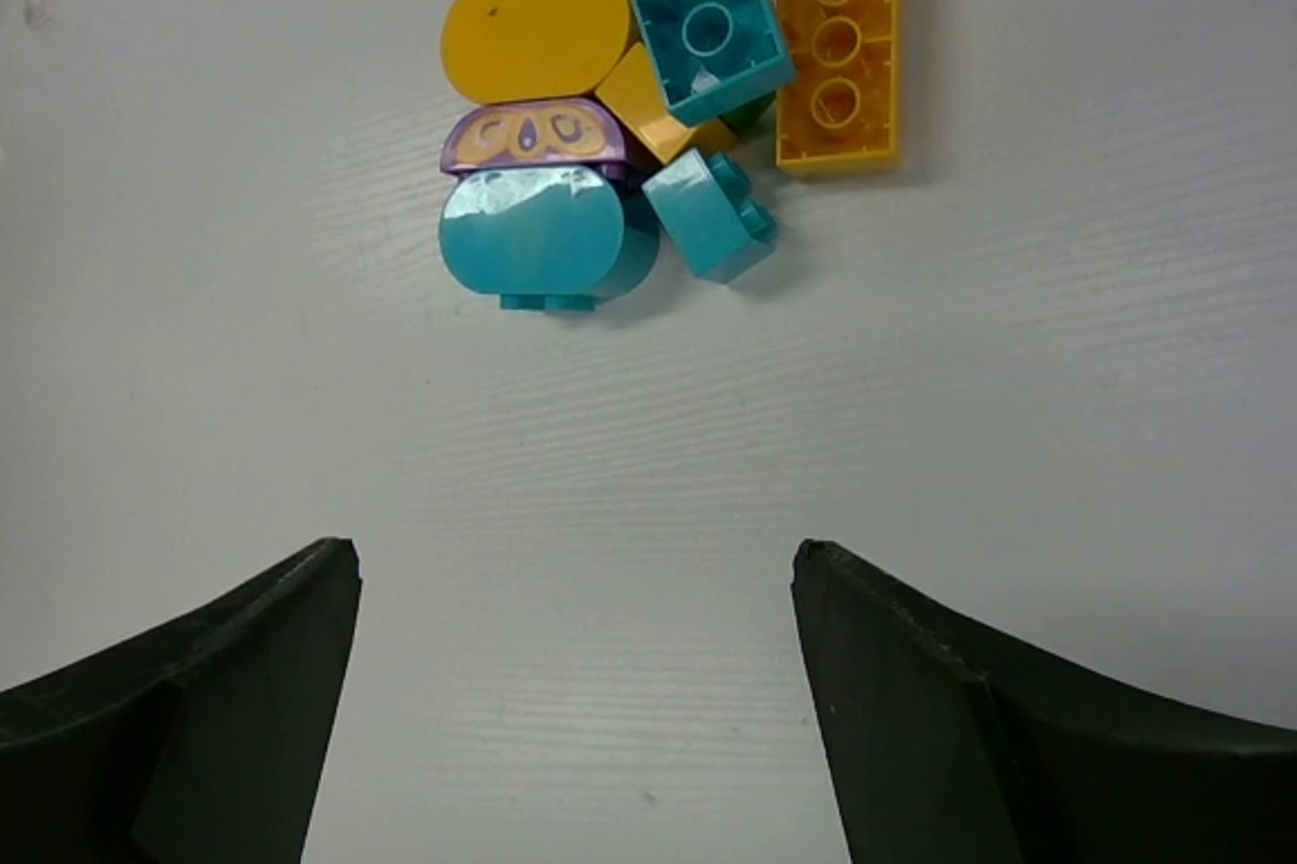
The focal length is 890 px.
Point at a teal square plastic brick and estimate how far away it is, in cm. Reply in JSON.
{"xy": [710, 32], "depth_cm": 22.1}
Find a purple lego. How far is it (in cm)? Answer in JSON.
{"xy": [566, 129], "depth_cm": 25.5}
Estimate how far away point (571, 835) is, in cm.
31.4
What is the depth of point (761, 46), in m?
0.216
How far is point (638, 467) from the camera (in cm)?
28.9
